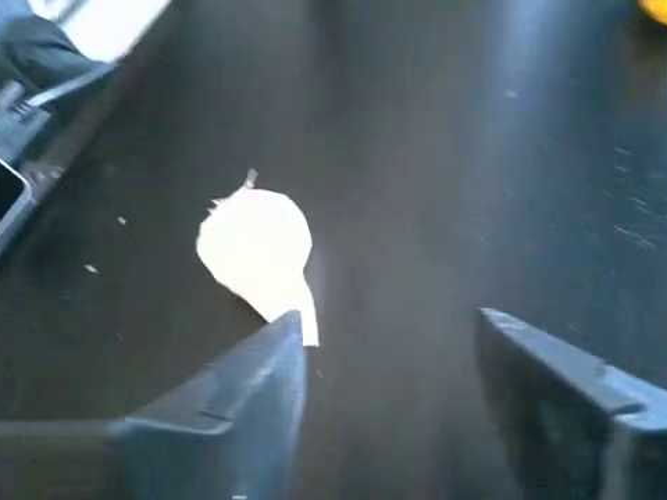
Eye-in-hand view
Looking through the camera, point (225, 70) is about 0.287m away.
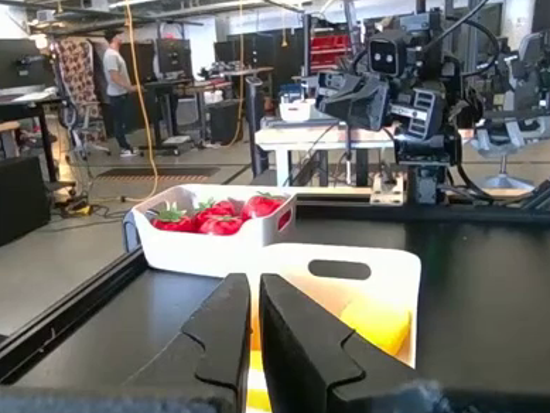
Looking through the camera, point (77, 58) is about 4.326m away.
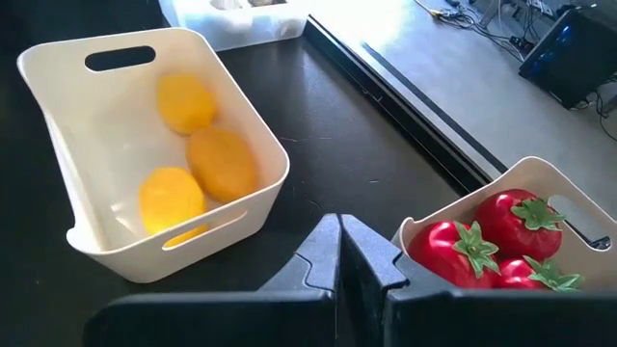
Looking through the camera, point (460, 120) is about 1.888m away.
